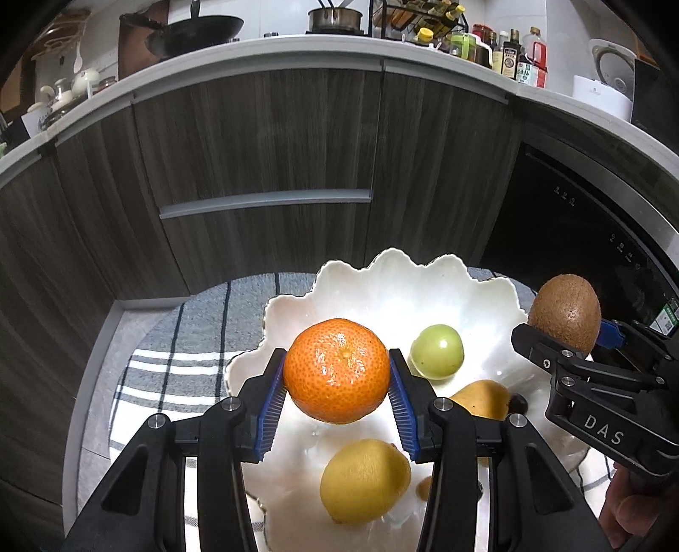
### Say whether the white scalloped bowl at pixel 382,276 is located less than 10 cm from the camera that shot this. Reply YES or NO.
NO.

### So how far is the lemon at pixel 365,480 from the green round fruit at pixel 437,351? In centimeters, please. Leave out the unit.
11.5

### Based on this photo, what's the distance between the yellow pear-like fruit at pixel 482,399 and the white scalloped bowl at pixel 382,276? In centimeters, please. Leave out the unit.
14.4

